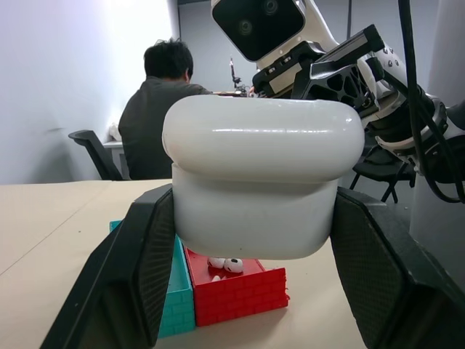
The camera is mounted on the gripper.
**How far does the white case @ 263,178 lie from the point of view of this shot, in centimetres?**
8.0 centimetres

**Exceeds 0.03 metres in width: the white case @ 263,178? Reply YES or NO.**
YES

